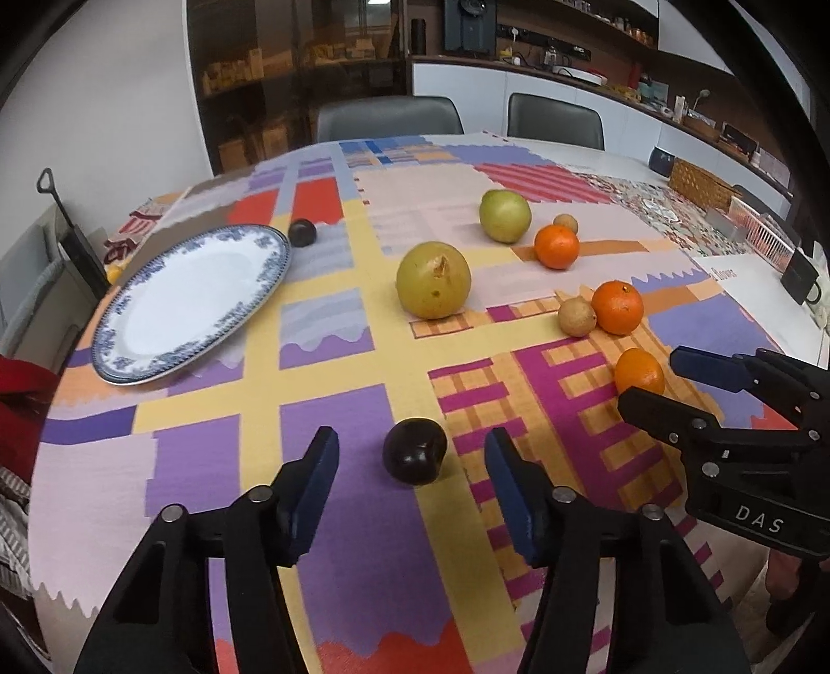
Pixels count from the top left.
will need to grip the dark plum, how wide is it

1.1 inches.

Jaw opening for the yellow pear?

1.8 inches.

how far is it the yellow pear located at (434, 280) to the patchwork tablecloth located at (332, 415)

3.7 inches.

